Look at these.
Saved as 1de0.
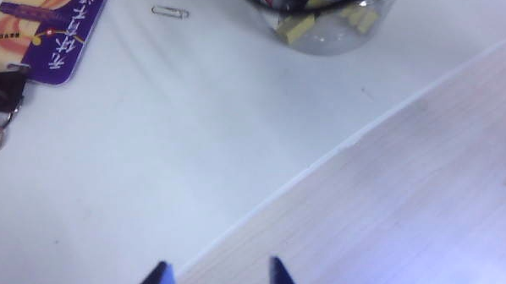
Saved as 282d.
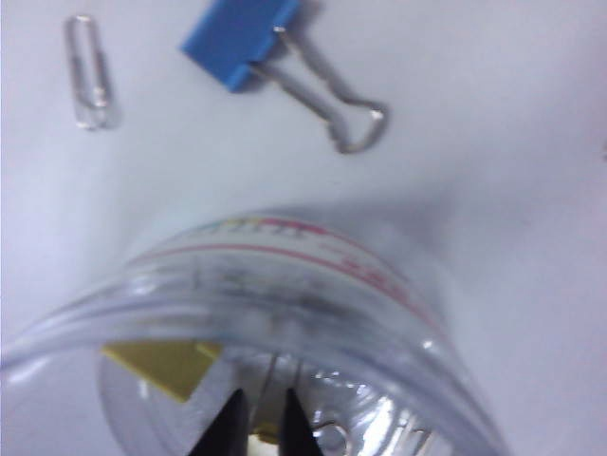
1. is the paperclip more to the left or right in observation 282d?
Left
